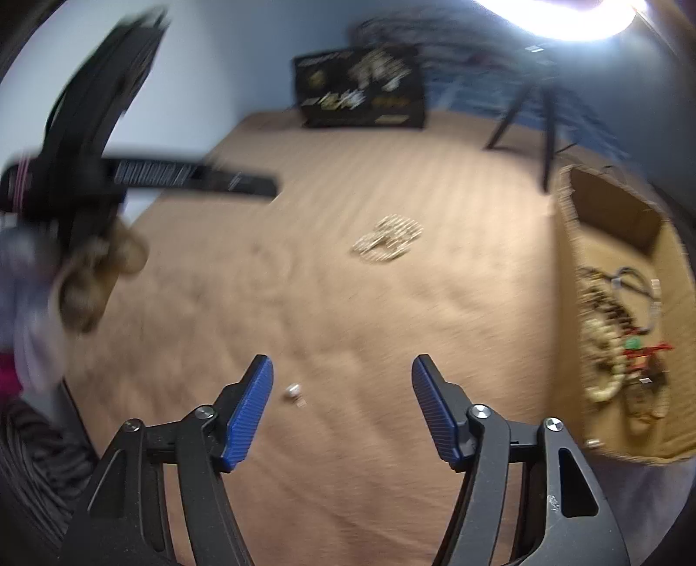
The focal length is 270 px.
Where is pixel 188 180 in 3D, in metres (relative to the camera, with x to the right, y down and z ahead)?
(-0.068, -0.048, 0.096)

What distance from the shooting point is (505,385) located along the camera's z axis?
14.9 centimetres

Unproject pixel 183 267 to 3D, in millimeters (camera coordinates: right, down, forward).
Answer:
(-193, -26, 284)

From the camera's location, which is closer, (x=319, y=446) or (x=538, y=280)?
(x=319, y=446)

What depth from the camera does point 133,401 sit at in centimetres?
19.4

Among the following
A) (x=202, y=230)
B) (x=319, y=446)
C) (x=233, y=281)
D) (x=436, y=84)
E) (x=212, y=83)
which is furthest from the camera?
(x=436, y=84)

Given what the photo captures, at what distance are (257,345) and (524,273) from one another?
0.765 feet

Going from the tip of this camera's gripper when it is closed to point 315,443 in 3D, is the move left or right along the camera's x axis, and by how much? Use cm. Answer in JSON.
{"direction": "left", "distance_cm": 1.9}

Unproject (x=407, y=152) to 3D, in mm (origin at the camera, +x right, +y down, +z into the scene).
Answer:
(92, -193, 336)

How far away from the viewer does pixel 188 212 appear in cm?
36.0

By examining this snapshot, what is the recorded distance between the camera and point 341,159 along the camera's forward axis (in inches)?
13.88

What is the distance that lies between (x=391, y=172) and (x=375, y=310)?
0.651 ft

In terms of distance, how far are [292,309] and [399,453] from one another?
13.9 centimetres

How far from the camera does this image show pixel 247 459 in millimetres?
153

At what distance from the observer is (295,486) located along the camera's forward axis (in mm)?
139

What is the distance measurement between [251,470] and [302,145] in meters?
0.454

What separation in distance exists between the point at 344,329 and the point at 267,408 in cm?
8.2

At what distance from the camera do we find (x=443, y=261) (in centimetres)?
21.7

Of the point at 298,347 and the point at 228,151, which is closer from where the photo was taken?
the point at 298,347

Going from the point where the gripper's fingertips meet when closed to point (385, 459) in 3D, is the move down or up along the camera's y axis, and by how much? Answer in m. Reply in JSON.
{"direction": "down", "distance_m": 0.069}

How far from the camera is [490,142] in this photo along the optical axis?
1.035 ft

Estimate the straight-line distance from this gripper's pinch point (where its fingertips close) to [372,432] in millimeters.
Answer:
62

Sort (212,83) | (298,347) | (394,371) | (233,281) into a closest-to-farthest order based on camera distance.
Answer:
(394,371), (298,347), (233,281), (212,83)

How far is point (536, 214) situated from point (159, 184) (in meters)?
0.325

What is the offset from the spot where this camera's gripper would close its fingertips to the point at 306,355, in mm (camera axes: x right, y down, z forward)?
(-28, 12, 64)

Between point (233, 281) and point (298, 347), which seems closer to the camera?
point (298, 347)

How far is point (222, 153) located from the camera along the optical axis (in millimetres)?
478
